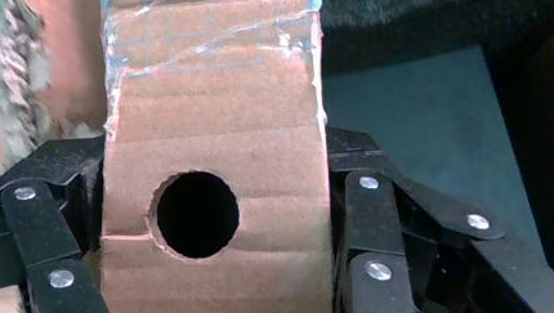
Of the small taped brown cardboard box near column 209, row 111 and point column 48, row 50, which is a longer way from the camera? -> Point column 48, row 50.
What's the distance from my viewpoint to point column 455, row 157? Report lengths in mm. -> About 396 millimetres.
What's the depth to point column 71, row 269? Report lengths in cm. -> About 9.2 centimetres.
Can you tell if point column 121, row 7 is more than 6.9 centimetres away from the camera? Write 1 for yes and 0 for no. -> 1
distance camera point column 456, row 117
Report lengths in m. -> About 0.399 metres.
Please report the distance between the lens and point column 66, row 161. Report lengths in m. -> About 0.132 metres.
